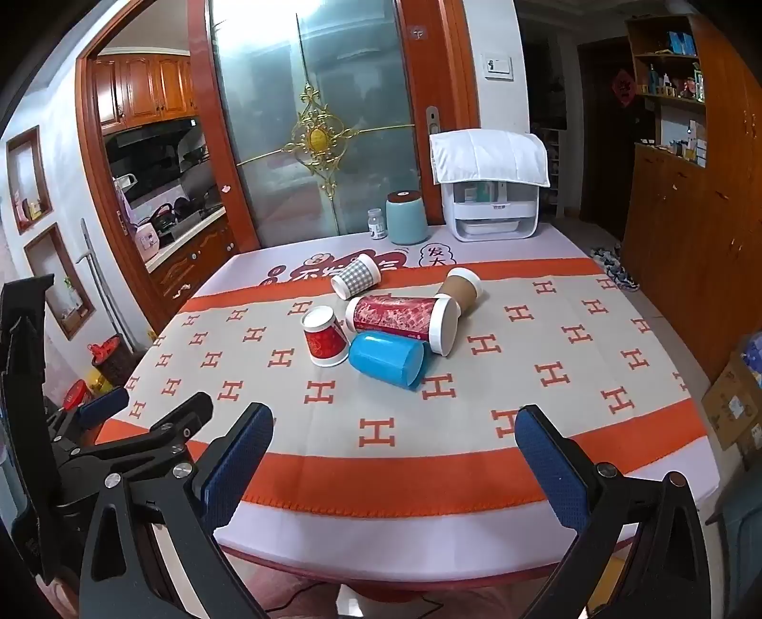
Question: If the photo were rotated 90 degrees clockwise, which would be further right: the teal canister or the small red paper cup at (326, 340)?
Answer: the teal canister

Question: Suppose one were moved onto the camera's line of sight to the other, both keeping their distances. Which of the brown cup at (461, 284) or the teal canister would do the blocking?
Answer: the brown cup

